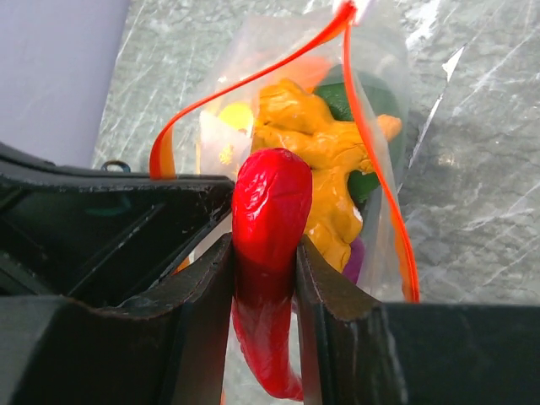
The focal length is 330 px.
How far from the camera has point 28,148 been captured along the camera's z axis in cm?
52.8

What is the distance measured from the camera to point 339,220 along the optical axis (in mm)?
182

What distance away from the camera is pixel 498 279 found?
23.8cm

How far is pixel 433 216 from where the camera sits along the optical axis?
0.264m

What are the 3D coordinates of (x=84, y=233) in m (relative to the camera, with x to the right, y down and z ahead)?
(-0.076, 0.013, 0.131)

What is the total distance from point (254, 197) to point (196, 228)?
0.157 ft

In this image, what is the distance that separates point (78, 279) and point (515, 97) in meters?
0.291

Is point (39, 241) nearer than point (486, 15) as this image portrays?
Yes

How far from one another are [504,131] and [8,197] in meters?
0.292

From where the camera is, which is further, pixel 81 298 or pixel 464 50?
pixel 464 50

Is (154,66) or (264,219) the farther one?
(154,66)

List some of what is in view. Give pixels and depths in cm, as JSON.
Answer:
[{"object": "bright plastic fake food", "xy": [321, 152], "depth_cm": 18.5}, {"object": "glossy red toy pepper", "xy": [270, 198], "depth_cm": 11.4}]

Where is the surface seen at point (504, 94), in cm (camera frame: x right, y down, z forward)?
(16.6, -7.8, 23.9)

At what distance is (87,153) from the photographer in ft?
1.966

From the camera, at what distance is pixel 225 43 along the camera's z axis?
0.399 metres

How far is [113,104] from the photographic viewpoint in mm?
542

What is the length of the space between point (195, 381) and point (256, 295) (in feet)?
0.182

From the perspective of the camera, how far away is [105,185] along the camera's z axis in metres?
0.129
